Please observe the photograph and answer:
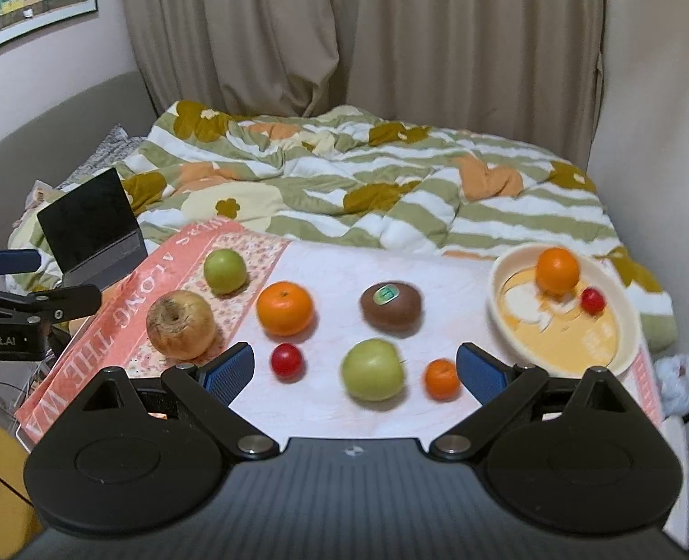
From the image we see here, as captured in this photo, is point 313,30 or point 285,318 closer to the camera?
point 285,318

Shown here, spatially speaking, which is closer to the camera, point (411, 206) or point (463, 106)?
point (411, 206)

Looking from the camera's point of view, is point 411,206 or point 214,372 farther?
point 411,206

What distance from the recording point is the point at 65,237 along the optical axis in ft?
2.347

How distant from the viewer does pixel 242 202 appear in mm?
827

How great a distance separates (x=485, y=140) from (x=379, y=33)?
1.988 feet

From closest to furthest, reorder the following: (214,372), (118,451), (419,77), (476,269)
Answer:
(118,451), (214,372), (476,269), (419,77)

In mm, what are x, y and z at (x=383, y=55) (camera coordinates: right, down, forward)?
(156, -918, 1154)

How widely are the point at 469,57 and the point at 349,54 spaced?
1.621ft

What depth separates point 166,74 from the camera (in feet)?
4.180

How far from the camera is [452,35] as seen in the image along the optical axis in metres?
1.017

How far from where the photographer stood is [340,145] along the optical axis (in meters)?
1.085

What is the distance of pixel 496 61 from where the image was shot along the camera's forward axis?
104.3 centimetres

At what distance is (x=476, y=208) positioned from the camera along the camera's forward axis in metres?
0.821

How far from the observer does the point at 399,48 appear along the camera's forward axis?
113.2cm

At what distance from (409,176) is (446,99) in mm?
629

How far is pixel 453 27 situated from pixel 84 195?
141.3 centimetres

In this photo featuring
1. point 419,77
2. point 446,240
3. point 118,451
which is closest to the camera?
point 118,451

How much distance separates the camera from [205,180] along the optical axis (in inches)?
36.00

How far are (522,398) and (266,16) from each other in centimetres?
150.0

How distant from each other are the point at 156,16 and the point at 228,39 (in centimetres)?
47.2

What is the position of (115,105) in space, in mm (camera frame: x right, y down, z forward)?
(-1077, -799, 1140)

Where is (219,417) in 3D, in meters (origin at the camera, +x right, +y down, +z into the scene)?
(-0.028, 0.031, 0.067)
